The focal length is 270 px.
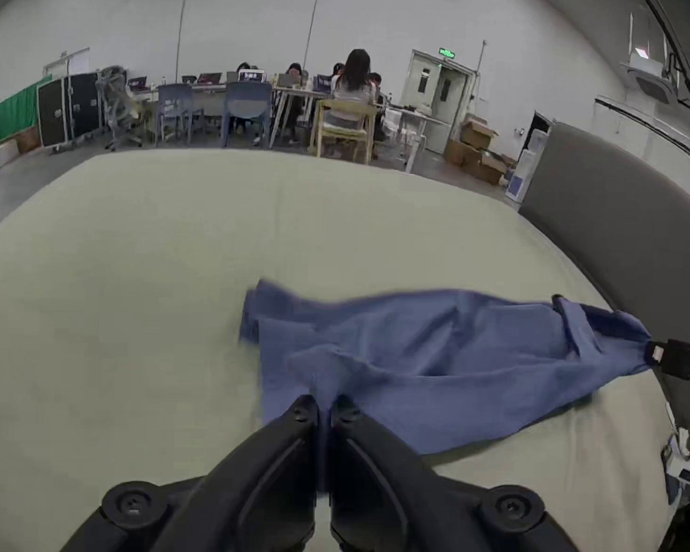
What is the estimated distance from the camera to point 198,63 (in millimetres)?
3510

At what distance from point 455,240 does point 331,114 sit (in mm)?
2218

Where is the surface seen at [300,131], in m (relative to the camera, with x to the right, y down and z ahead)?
(-0.648, -2.242, 3.696)

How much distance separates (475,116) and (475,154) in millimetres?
1454

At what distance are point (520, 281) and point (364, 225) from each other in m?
0.388

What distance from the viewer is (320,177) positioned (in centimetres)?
77.9

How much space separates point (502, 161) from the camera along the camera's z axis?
15.154 ft

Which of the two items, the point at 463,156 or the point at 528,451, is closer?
the point at 528,451

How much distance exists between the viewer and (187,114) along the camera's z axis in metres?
2.241

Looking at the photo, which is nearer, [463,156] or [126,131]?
[126,131]

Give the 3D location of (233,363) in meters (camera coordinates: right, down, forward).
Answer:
(-0.117, 0.093, 0.256)

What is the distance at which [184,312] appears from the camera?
290 mm

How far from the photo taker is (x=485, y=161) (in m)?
4.391

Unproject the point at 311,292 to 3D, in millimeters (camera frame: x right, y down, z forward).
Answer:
(-46, 24, 370)

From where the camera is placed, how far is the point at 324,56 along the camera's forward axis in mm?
3945

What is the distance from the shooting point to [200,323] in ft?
0.930

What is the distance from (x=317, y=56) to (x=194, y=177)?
16.676 feet

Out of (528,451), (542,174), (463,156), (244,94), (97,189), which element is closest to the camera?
(528,451)

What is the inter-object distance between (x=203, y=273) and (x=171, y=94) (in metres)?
2.990

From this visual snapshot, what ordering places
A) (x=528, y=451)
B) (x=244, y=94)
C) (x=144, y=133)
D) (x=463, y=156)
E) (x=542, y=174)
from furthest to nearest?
(x=463, y=156) → (x=144, y=133) → (x=244, y=94) → (x=542, y=174) → (x=528, y=451)

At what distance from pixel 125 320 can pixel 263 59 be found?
5563 millimetres

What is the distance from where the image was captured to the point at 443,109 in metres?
5.228

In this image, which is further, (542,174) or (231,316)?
(542,174)
